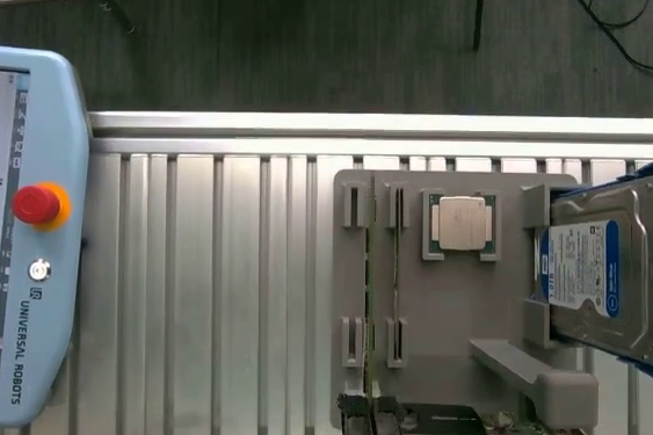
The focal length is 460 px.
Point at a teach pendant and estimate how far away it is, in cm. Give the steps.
Pixel: (23, 222)
Endpoints: (33, 50), (33, 420)
Apparent size = 420 - 50 = 370 px
Real size ≈ 29.0 cm
Distance from the camera = focal length · real size / apparent size = 460 · 29.0 / 370 = 36.1 cm
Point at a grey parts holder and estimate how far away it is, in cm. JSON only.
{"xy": [440, 316], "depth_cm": 38.1}
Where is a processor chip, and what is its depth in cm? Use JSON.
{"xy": [463, 224], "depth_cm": 37.1}
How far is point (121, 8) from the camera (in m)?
1.156
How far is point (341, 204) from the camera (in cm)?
38.3
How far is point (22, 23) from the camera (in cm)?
122.1
